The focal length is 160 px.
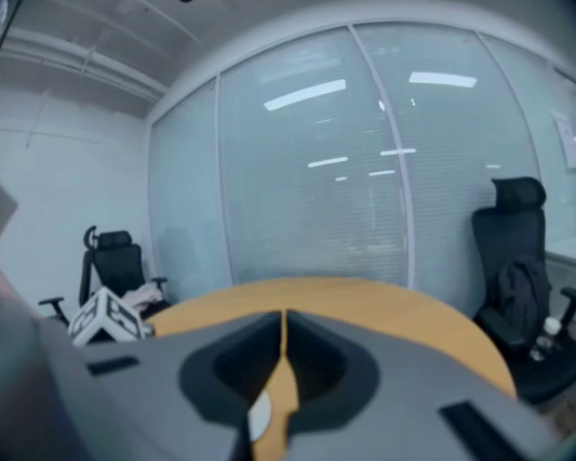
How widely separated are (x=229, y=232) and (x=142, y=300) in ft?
3.40

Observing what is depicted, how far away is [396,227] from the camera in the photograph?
0.72m

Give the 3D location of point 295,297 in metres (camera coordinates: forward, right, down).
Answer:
(0.641, 0.032, 0.274)

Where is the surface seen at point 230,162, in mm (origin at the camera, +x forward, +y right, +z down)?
(1006, -379, -452)

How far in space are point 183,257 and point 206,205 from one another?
21.39 inches

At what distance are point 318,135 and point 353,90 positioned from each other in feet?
1.15

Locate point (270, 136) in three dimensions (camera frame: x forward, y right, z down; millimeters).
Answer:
(900, -101, -562)

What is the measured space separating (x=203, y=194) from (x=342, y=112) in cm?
105.2

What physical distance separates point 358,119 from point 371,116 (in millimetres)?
72

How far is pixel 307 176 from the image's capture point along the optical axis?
848 millimetres

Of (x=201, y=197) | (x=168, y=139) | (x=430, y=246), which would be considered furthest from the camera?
(x=168, y=139)

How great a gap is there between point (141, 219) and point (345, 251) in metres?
2.04

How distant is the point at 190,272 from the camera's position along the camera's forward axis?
4.038ft

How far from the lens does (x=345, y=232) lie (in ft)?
2.65

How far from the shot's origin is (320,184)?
2.722 ft

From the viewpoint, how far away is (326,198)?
32.47 inches

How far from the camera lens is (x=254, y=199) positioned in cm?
96.4

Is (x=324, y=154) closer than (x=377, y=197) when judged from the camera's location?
No

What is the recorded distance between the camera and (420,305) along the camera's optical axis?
41.4 cm

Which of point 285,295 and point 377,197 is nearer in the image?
point 285,295

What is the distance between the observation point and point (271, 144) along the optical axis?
90.1 centimetres

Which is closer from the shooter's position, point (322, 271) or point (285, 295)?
point (285, 295)

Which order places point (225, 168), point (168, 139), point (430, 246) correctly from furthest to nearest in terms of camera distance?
point (168, 139) > point (225, 168) > point (430, 246)
